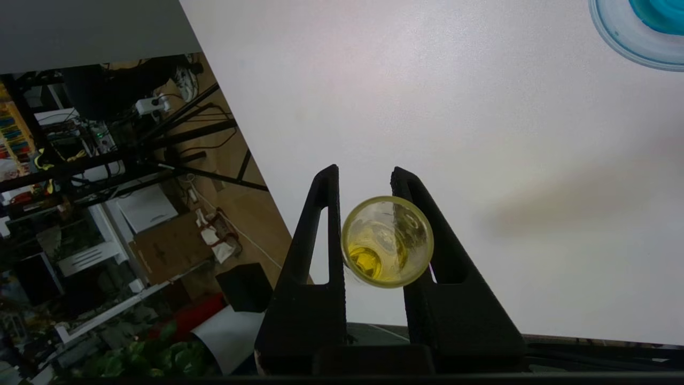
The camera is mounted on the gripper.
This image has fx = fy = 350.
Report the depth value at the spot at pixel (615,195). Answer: Roughly 0.221 m.
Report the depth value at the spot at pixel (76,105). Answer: Roughly 1.525 m.
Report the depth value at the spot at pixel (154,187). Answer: Roughly 2.630 m.
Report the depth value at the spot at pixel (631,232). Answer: Roughly 0.222 m.
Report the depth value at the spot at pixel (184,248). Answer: Roughly 2.344 m.
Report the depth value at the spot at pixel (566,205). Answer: Roughly 0.241 m.
